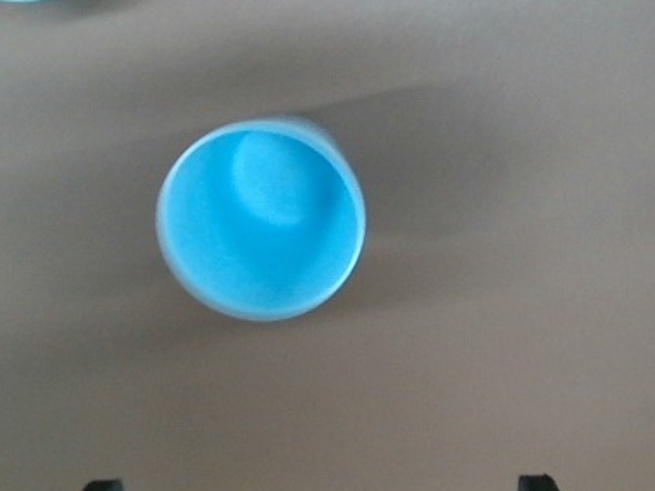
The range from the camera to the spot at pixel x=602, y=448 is 373 mm.
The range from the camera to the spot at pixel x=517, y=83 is 312 mm.
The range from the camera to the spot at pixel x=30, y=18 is 317 mm.
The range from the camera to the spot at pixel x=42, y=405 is 384 mm.
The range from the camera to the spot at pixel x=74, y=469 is 397 mm.
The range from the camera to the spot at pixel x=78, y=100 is 328 mm.
